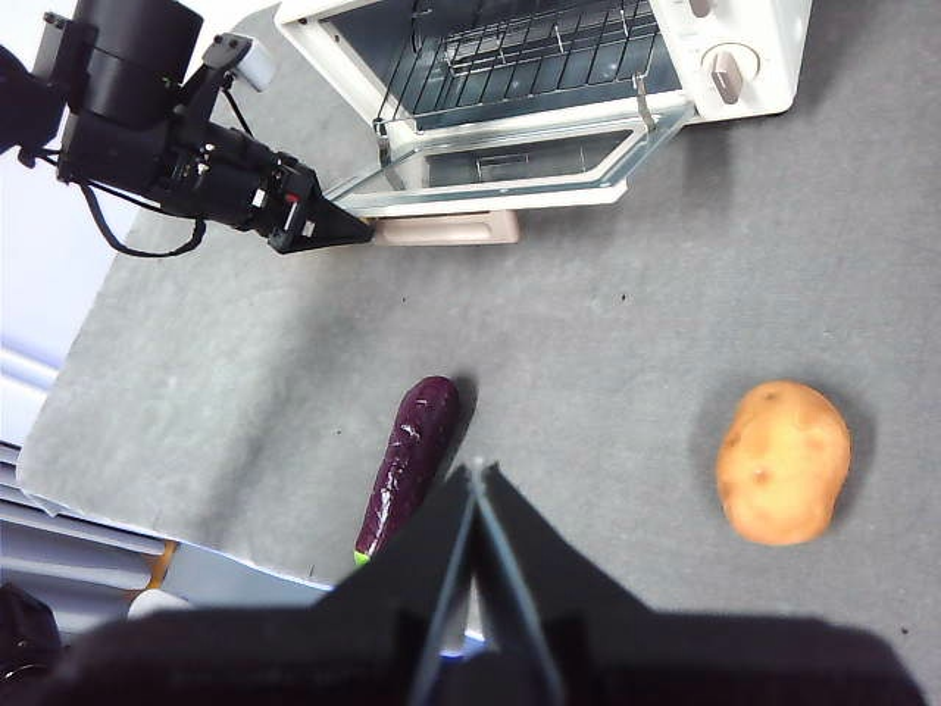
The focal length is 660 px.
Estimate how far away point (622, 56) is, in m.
0.544
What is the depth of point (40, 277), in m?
1.483
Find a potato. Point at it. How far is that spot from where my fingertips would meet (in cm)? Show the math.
Where the fingertips would meet: at (481, 478), depth ≈ 13.4 cm
Potato: at (784, 461), depth ≈ 34.8 cm
Forward = object depth - fingertip depth = 34.8 - 13.4 = 21.4 cm
Right of the fingertips ≈ 15.8 cm
Down from the fingertips ≈ 3.2 cm
Total distance = sqrt(forward^2 + right^2 + down^2) = sqrt(21.4^2 + 15.8^2 + 3.2^2) = 26.8 cm
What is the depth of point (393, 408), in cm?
57.1
